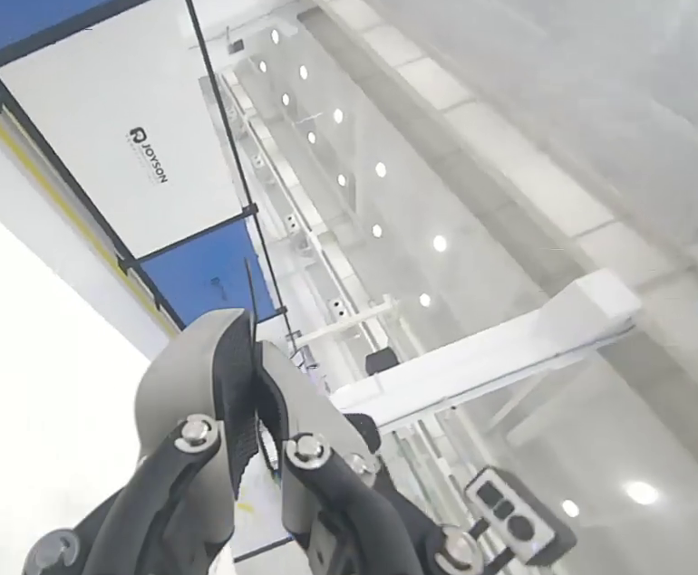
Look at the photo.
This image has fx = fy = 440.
Q: Determine whether the spot at pixel (646,166) or the spot at pixel (191,270) is closer to the camera.
A: spot at pixel (191,270)
Q: Determine whether the spot at pixel (456,362) or the spot at pixel (201,215) is closer to the camera.
A: spot at pixel (201,215)
Q: Determine whether the spot at pixel (234,22) or the spot at pixel (294,77) is closer to the camera.
A: spot at pixel (234,22)
Q: What's the range from the camera to the spot at pixel (518,453)? Measure in meters. Just the number.
A: 4.45
